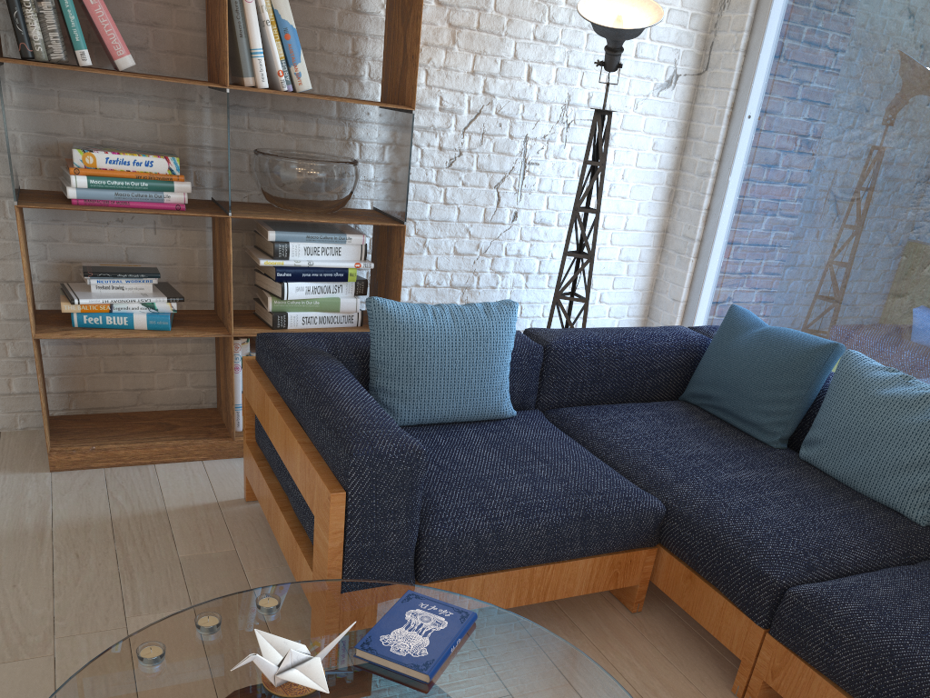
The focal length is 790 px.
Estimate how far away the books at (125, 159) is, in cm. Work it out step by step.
Edge pixels: (72, 156), (179, 164)
Real span ≈ 37.1 cm
Span in the image = √((179 − 72)² + (164 − 156)²) = 107 px
Distance = focal length × real span ÷ span in the image = 790 × 37.1 ÷ 107 = 273.9 cm
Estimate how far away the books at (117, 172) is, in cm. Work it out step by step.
Edge pixels: (65, 164), (184, 181)
Real span ≈ 41.4 cm
Span in the image = √((184 − 65)² + (181 − 164)²) = 120 px
Distance = focal length × real span ÷ span in the image = 790 × 41.4 ÷ 120 = 272.6 cm
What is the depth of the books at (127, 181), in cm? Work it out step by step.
Edge pixels: (66, 178), (191, 190)
Real span ≈ 43.4 cm
Span in the image = √((191 − 66)² + (190 − 178)²) = 126 px
Distance = focal length × real span ÷ span in the image = 790 × 43.4 ÷ 126 = 272.1 cm
